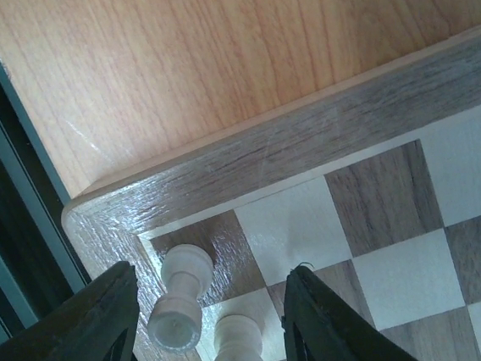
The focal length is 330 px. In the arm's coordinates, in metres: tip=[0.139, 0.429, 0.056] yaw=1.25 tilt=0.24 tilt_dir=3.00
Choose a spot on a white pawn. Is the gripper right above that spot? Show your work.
White pawn: pixel (174, 323)
Where the gripper would land: (216, 259)
Offset right in the picture ≈ -0.009 m
Offset up in the picture ≈ -0.005 m
Picture right, in the arm's axes = (cos(yaw), sin(yaw)) = (cos(1.25), sin(1.25)) = (0.315, 0.949)
Picture up, in the arm's axes = (-sin(yaw), cos(yaw)) = (-0.949, 0.315)
Move = offset right · picture right + offset up · picture up = -0.009 · (0.315, 0.949) + (-0.005) · (-0.949, 0.315) = (0.002, -0.010) m
New position = tip + move = (0.139, 0.429) + (0.002, -0.010) = (0.141, 0.419) m
Length of the move = √(0.002² + (-0.010)²) = 0.010 m
Lined up (within 0.02 m)? 0.010 < 0.02, so yes
